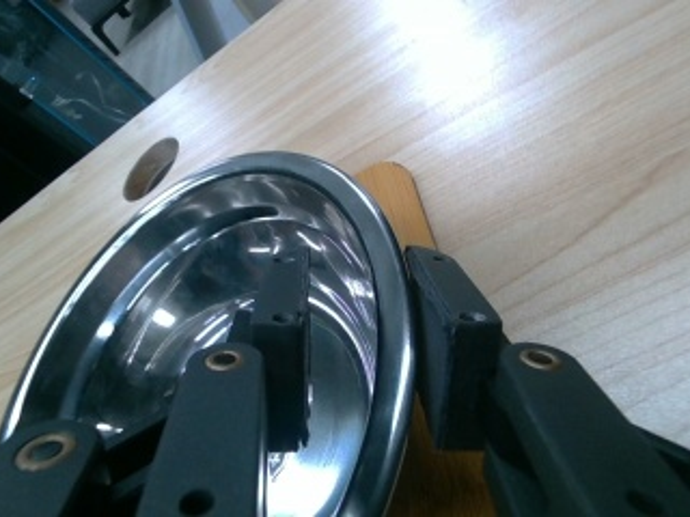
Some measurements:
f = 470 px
depth reading for the mat at (395, 194): 6.6 inches
depth reading for point (432, 197): 6.4 inches
depth reading for point (104, 104): 59.2 inches
